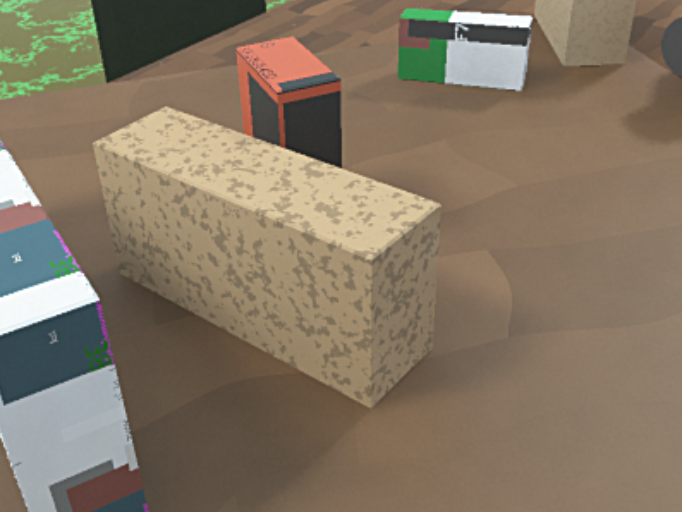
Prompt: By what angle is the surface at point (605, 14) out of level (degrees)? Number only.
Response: 90

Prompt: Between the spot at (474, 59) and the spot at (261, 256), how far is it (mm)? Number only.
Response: 232

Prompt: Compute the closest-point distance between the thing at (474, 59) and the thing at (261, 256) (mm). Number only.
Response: 176

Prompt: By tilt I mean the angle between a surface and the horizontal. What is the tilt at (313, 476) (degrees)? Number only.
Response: 0

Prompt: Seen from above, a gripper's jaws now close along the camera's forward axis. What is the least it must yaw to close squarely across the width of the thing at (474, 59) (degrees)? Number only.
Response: 18

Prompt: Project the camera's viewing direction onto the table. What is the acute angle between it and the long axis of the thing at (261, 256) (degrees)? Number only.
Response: 52

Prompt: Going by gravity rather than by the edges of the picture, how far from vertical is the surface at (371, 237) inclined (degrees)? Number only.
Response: 90

